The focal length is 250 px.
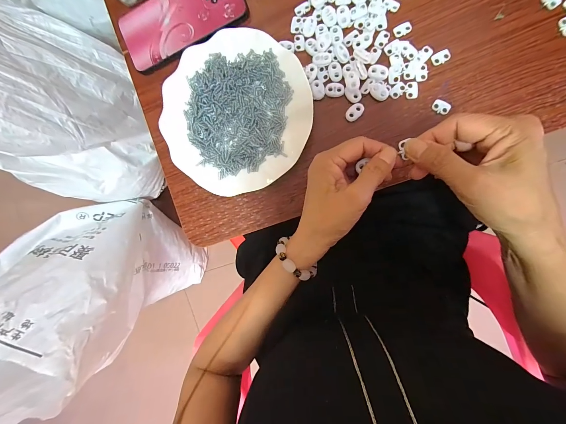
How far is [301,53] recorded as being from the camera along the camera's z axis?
30.0 centimetres

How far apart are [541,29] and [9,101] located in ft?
2.414

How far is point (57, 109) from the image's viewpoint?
454mm

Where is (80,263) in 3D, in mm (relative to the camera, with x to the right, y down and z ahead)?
(-413, 104, 504)

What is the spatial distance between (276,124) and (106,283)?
46.9 cm

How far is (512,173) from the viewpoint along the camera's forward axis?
0.177 metres

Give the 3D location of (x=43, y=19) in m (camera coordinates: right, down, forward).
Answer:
(-0.468, -0.376, 0.483)

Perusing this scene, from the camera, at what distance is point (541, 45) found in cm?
26.5

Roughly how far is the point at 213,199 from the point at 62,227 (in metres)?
0.550

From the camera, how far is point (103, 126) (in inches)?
20.97

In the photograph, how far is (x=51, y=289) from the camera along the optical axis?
449 millimetres

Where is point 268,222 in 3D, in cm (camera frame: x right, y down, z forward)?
(-1.9, 1.4, 32.6)

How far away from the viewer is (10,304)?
0.419 m

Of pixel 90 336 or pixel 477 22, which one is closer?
pixel 477 22

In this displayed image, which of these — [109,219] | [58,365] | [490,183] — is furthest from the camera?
[109,219]

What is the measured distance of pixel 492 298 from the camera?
37.1 centimetres

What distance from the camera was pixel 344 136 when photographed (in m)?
0.302

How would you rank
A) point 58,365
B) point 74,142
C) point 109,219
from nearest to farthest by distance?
point 58,365, point 74,142, point 109,219

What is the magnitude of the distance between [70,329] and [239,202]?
38.4 centimetres

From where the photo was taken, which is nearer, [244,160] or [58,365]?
[244,160]

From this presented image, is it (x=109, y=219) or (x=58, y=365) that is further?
(x=109, y=219)

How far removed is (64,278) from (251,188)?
1.435 ft

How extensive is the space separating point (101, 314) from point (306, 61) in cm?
54.0
